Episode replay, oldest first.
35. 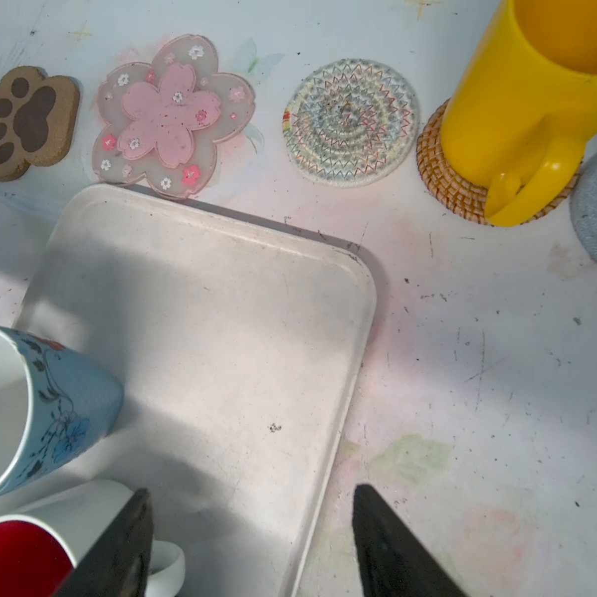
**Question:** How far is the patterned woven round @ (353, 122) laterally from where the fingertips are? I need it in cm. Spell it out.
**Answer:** Right nine centimetres.

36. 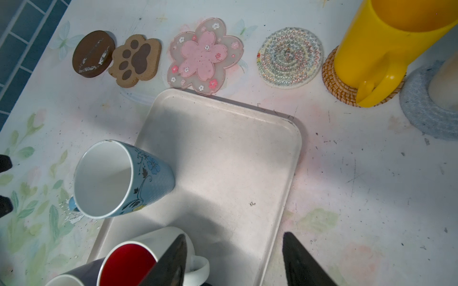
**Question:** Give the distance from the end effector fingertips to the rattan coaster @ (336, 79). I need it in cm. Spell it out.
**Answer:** Twenty-seven centimetres.

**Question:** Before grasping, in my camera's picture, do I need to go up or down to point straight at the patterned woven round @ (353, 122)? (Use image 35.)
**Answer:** Up.

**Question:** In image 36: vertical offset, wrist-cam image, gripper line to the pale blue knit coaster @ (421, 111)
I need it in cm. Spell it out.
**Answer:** Up three centimetres.

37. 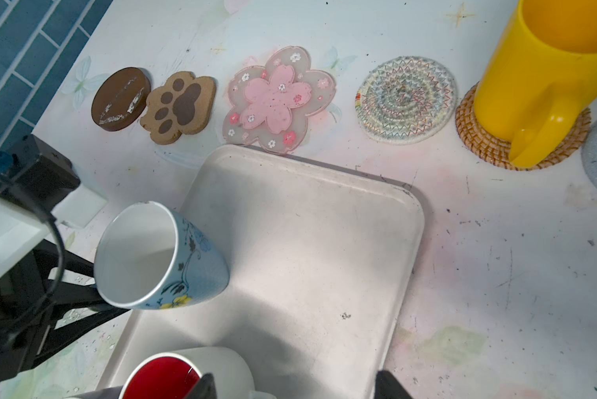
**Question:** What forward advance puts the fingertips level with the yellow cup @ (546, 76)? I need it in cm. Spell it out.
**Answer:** Fourteen centimetres.

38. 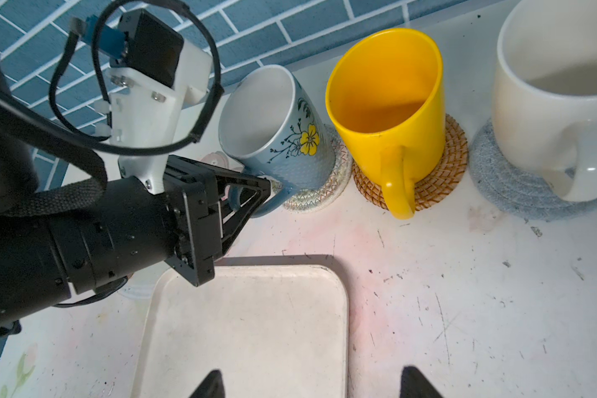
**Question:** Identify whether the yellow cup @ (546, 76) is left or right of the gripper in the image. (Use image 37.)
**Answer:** Right.

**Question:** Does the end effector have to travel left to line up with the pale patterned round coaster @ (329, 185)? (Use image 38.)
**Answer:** No.

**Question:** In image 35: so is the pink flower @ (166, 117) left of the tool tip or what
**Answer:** Yes.

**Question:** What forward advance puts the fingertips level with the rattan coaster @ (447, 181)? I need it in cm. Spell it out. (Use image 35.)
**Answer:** Twenty centimetres.

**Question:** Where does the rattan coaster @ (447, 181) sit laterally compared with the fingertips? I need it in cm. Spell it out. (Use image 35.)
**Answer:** Right fifteen centimetres.

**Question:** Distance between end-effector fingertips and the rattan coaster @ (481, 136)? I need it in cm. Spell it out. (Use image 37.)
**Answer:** Twenty-nine centimetres.

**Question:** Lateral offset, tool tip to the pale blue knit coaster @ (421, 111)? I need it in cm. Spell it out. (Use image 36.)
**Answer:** Right twenty-five centimetres.

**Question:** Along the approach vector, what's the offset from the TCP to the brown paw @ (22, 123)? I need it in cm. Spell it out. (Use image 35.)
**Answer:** Thirty-two centimetres.

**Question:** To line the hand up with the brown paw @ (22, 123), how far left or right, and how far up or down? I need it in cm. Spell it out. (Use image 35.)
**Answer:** Left twenty-two centimetres; up nine centimetres.

